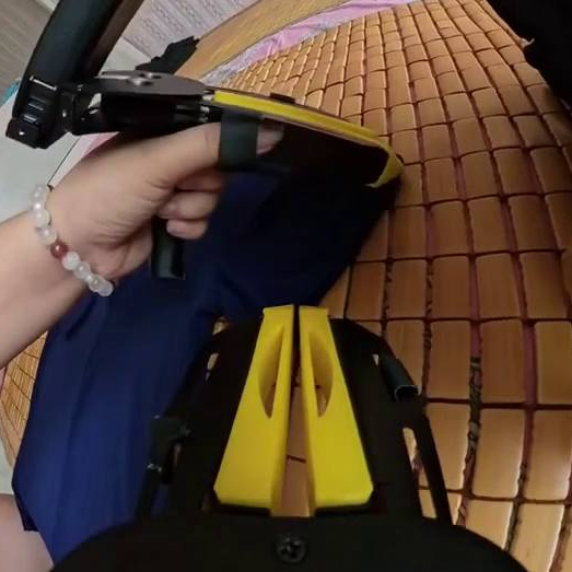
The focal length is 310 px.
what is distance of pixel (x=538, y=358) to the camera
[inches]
The depth is 4.0 in.
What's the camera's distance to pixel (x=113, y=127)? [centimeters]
Approximately 11.6 cm.
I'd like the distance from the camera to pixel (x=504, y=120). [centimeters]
15.9 cm from the camera.
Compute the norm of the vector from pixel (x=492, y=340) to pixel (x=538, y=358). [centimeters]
Roughly 2.3 cm.
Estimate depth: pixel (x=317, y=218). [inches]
7.9 in from the camera.
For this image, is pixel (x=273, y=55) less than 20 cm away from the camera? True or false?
false
